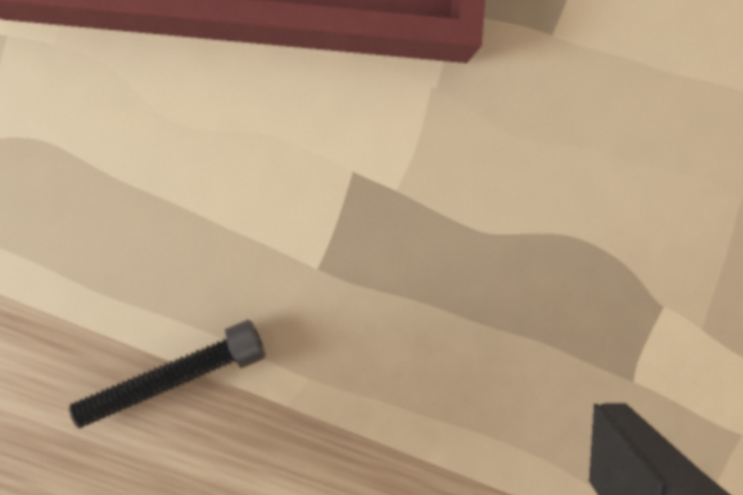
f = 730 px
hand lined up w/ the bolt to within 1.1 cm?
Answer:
No.
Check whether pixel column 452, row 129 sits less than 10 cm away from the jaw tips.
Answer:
Yes.
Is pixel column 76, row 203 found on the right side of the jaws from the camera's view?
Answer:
No.
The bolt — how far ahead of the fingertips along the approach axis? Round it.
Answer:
~3 cm.
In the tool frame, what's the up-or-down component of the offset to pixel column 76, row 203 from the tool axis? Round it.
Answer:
Up by 4 cm.
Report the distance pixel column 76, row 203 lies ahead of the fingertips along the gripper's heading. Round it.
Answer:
~4 cm.
